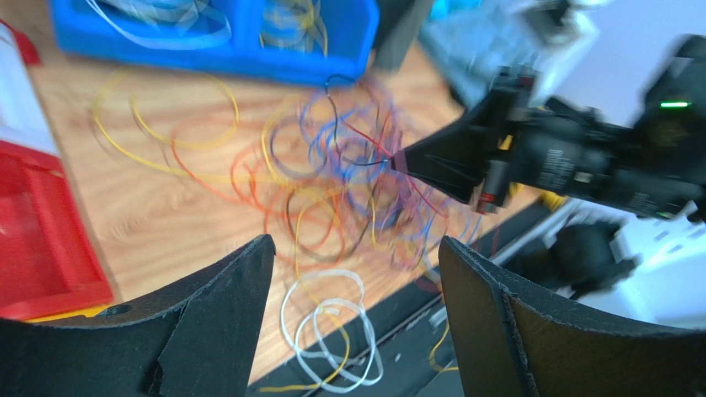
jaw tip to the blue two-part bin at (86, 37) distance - 31.4 centimetres.
